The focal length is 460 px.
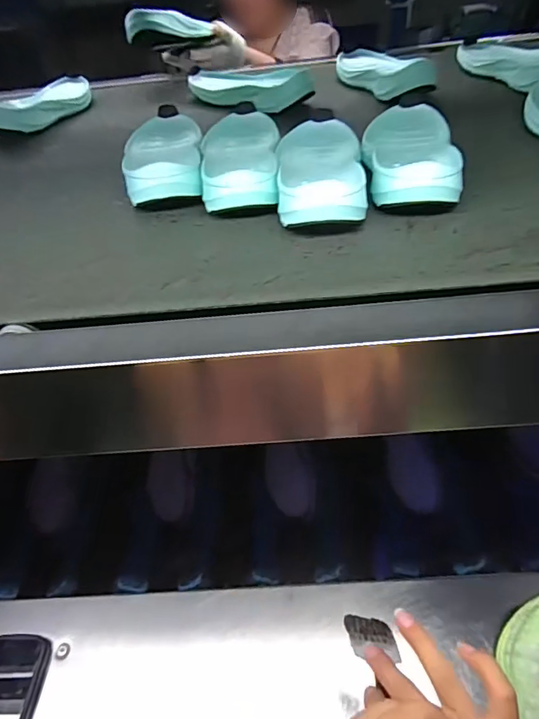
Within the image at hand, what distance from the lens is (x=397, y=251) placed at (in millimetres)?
370

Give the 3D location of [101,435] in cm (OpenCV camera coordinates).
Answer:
(-24.7, 11.1, 68.0)

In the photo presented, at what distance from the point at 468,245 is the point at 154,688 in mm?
588

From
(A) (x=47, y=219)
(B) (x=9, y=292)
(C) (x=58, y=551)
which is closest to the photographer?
(B) (x=9, y=292)

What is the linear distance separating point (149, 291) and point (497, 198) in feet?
1.074

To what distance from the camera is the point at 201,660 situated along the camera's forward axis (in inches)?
22.07

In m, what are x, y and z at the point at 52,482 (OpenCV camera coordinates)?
(-0.348, 0.197, 0.744)

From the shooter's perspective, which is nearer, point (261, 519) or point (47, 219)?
point (47, 219)

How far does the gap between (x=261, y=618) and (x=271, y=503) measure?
0.591ft

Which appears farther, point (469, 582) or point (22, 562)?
point (22, 562)

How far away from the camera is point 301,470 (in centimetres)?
73.1

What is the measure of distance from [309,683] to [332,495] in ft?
0.805

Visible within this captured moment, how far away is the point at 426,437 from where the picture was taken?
70.5cm

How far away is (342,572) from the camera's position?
63.9 centimetres

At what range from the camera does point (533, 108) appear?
53.2cm

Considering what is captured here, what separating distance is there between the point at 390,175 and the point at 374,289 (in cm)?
12.3

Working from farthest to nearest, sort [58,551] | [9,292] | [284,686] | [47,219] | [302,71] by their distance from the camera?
[58,551]
[302,71]
[284,686]
[47,219]
[9,292]

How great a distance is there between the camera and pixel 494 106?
1.961ft

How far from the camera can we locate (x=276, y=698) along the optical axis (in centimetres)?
53.6

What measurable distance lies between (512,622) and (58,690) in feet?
1.721

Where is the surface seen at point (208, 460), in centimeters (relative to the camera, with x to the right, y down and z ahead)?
(-9.9, 16.4, 75.0)

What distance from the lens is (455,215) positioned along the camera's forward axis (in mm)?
408
